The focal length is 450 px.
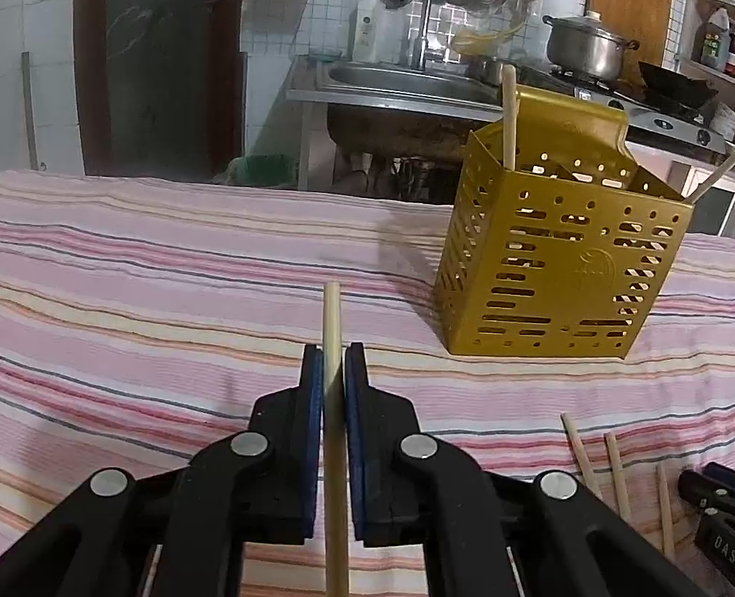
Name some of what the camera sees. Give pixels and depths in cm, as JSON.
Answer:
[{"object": "wooden chopstick", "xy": [334, 324], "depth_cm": 13.1}, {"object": "yellow slotted utensil holder", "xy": [551, 258], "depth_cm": 25.5}, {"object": "pot", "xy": [584, 47], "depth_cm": 102.3}, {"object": "striped tablecloth", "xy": [78, 309], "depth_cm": 25.9}]

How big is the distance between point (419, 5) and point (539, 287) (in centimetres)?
129.0

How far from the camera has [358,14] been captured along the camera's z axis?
121.3cm

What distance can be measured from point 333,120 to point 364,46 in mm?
421

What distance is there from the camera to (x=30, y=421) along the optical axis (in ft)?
0.611

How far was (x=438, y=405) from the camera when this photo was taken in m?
0.255

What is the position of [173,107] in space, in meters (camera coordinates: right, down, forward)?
(-0.688, -0.673, 1.395)

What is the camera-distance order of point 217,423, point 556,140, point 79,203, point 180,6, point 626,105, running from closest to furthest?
1. point 217,423
2. point 556,140
3. point 79,203
4. point 626,105
5. point 180,6

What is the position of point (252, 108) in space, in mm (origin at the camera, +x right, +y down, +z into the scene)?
(-392, -649, 1416)

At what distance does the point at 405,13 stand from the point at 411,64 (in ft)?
0.566

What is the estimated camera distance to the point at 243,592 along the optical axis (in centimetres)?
15.5

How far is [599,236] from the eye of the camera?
0.814 feet

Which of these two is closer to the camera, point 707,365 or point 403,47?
point 707,365

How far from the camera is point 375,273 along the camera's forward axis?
35.1 cm

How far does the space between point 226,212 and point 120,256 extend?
0.110m

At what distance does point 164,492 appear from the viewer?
0.229 feet

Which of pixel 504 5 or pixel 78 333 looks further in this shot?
pixel 504 5

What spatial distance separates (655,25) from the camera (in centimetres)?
129.4
